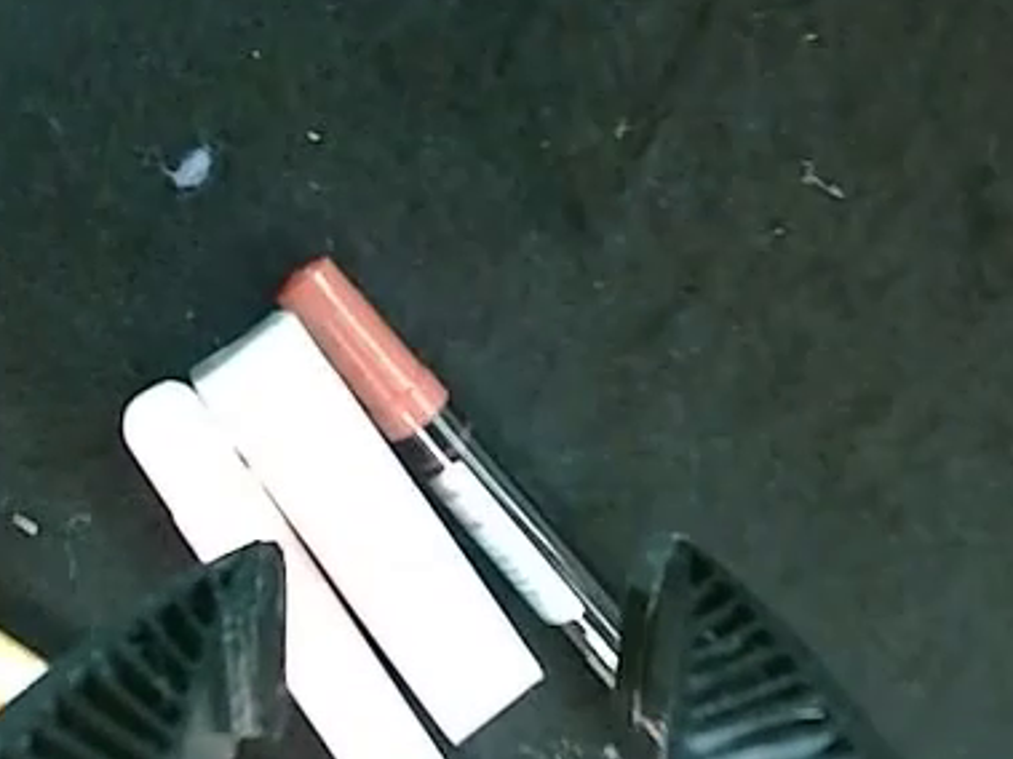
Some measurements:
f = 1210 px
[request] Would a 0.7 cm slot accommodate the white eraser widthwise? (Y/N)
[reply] N
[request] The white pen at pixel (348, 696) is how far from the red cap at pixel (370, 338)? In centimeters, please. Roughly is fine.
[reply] approximately 5 cm
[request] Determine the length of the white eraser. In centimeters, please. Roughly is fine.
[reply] approximately 7 cm
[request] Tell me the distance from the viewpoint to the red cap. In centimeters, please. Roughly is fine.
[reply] approximately 17 cm
